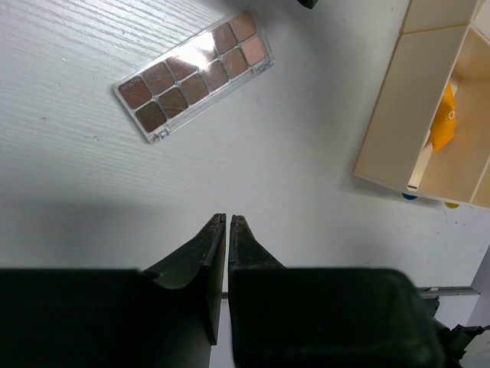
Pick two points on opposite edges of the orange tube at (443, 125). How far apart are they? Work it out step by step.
Actual size ~ 7.0 cm
Edge pixels: (435, 152), (454, 96)
Size in the image = sqrt((454 - 435)**2 + (152 - 96)**2) = 59 px
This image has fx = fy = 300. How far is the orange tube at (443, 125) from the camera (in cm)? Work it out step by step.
Depth = focal length * actual size / size in the image = 300 * 7.0 / 59 = 35.6 cm
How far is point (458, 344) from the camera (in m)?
0.426
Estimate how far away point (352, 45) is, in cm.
30.8
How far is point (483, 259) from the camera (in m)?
0.665
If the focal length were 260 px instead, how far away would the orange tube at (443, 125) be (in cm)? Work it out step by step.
Depth = focal length * actual size / size in the image = 260 * 7.0 / 59 = 30.8 cm
